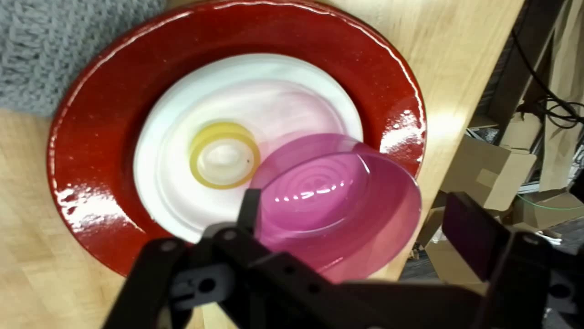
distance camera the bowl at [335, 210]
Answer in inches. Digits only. 10
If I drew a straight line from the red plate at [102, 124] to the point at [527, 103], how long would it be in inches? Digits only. 65
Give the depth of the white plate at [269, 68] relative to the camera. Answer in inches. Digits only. 7
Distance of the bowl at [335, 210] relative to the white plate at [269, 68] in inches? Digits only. 5
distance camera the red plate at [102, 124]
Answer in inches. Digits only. 8
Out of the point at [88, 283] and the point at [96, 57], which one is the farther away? point at [88, 283]
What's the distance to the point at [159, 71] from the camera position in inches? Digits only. 7
